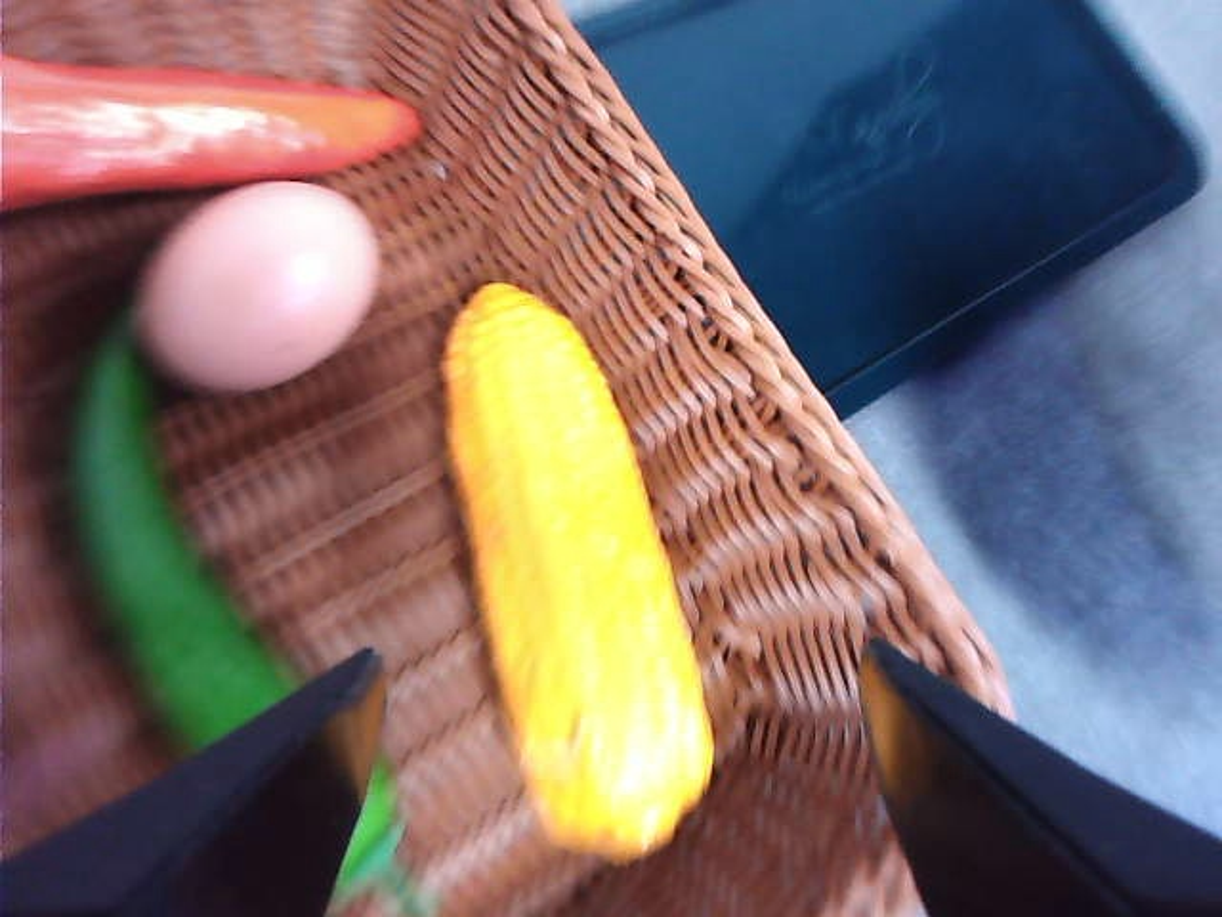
the yellow corn est. width - 4.6 cm.
the yellow corn max extent - 14.5 cm.
spatial distance the long green vegetable at (161, 595) to the yellow corn at (573, 631) - 9.1 cm.
camera-to-yellow corn distance - 19.4 cm.
